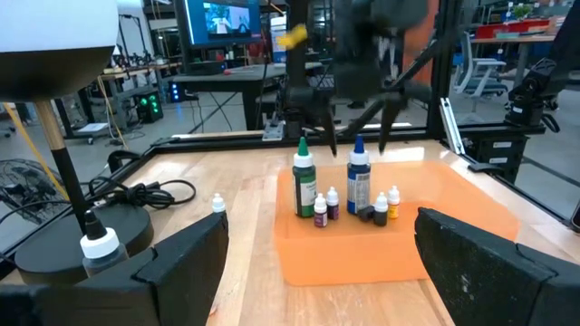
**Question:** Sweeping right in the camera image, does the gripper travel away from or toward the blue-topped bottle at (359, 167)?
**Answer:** toward

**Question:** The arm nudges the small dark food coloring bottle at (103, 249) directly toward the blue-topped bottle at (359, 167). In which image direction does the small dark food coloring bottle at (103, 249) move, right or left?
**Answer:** right

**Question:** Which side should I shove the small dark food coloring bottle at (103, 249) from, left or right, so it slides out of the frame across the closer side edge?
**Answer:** right

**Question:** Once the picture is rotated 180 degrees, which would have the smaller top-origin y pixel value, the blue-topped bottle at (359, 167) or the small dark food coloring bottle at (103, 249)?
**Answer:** the small dark food coloring bottle

